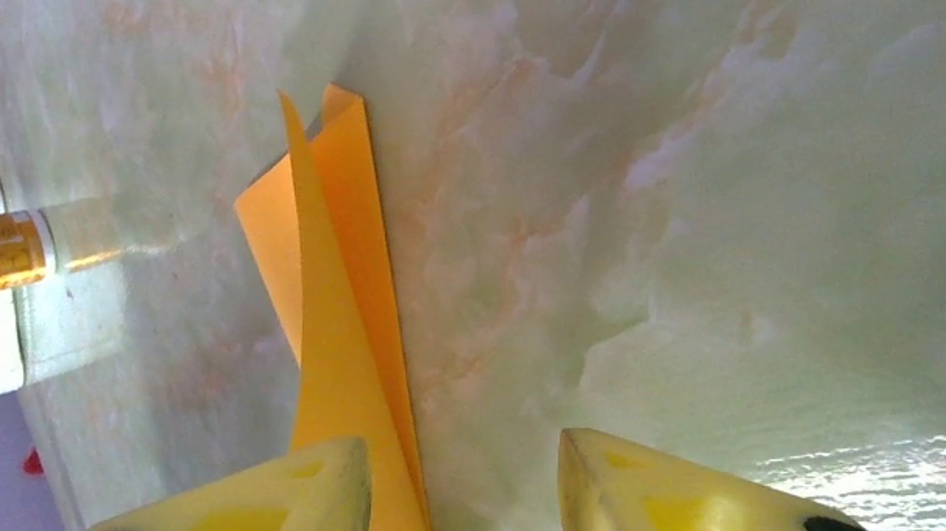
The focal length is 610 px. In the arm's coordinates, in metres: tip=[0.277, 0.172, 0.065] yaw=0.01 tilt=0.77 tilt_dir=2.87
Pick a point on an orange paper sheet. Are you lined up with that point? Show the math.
Orange paper sheet: at (331, 296)
Spot straight below the gripper: (631, 345)
Gap right in the picture ~ -0.078 m
Gap up in the picture ~ 0.000 m
Picture right, in the arm's axes = (cos(yaw), sin(yaw)) = (cos(0.01), sin(0.01)) = (1.000, 0.010)
Picture up, in the arm's axes = (-sin(yaw), cos(yaw)) = (-0.010, 1.000)
Move = gap right * picture right + gap up * picture up = -0.078 * (1.000, 0.010) + 0.000 * (-0.010, 1.000) = (-0.078, -0.001) m
Target = tip + move = (0.277, 0.172) + (-0.078, -0.001) = (0.199, 0.171) m
Distance to move = sqrt((-0.078)**2 + (-0.001)**2) = 0.078 m
Lined up (within 0.02 m)? 0.078 >= 0.02, so no
